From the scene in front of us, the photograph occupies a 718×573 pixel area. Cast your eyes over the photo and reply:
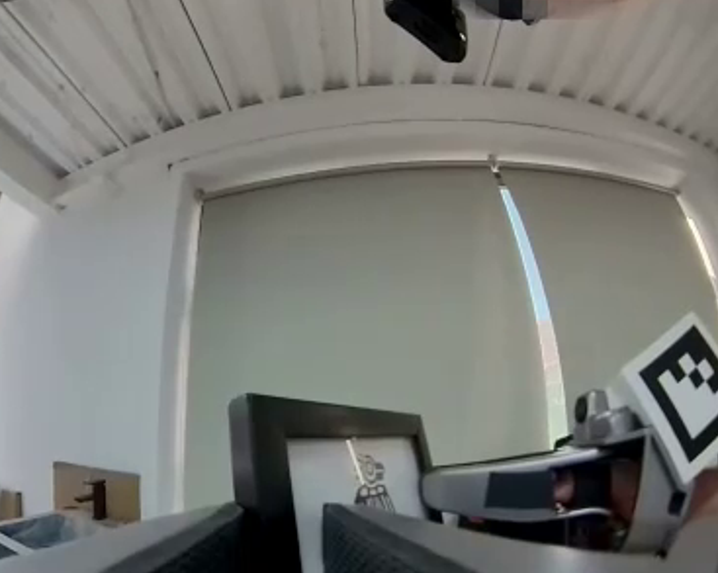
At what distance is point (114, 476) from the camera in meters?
0.818

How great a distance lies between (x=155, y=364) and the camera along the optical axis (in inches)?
42.01

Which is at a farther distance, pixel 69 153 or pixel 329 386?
pixel 69 153

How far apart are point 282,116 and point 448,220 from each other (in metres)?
1.090

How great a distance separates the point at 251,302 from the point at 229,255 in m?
0.330

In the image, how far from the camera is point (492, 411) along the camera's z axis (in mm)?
1266

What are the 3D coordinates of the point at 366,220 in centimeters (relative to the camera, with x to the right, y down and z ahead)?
(4.6, -36.0, 166.1)

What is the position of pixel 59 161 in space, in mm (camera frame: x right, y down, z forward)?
(-2010, -1067, 1449)

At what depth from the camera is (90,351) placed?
3.586ft

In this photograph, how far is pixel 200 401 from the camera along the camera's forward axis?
119.9 centimetres

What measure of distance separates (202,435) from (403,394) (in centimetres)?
97.2

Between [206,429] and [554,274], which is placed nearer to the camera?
[206,429]

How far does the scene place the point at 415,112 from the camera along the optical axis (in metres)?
1.687

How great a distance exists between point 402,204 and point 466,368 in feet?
3.065

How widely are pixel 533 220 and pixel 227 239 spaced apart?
1.731m

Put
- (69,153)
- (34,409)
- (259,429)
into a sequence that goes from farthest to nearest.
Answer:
1. (69,153)
2. (34,409)
3. (259,429)

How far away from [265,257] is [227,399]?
77.7 centimetres

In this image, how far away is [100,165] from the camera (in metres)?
1.565

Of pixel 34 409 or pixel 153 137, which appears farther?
pixel 153 137

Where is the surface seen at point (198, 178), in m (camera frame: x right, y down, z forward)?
(-0.942, -0.711, 1.664)

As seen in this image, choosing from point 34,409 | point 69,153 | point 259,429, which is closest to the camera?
point 259,429

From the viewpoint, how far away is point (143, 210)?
4.827 feet

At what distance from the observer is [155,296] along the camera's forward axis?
1.217 metres
